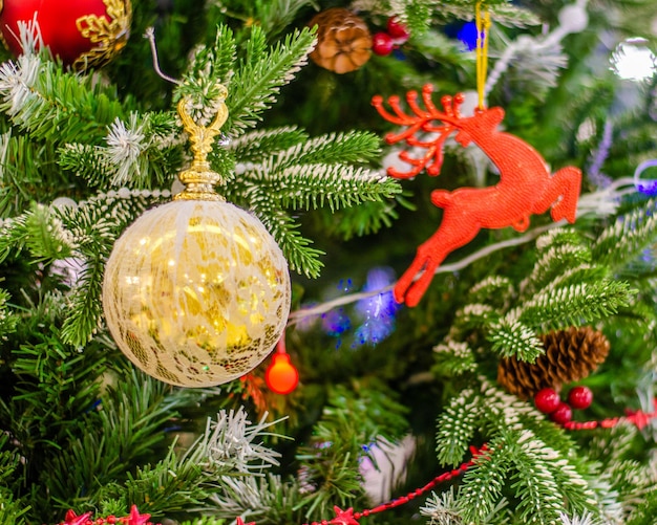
Q1. From where this photo was taken, how far away is the thin wire seen at (x=154, y=53), in inches? Number only.
A1. 14.6

Q2. How far are the thin wire seen at (x=154, y=53) and the pine cone seen at (x=555, y=362) from each other, in inches? Number only.
A2. 9.7

Q3. What's the depth to the red reindeer ornament seen at (x=472, y=202), in inches? Number only.
A3. 16.2

Q4. How far back from the lens is the reindeer antler seen at (x=422, y=126), in inches? Number only.
A4. 16.3

Q5. Tell me which of the gold glitter ornament seen at (x=197, y=281) and the surface at (x=366, y=212) sits nearer to the lens.
A5. gold glitter ornament seen at (x=197, y=281)

Q6. How far is the red reindeer ornament seen at (x=472, y=202) from the surface at (x=578, y=58), in inches? Number only.
A6. 5.5

Q7. How far from the camera would you say the ornament gold cap seen at (x=200, y=150) is, in inches? Number only.
A7. 13.5

Q8. Which is nearer to the camera, would you say: the surface at (x=578, y=58) or the pine cone seen at (x=555, y=362)?
A8. pine cone seen at (x=555, y=362)

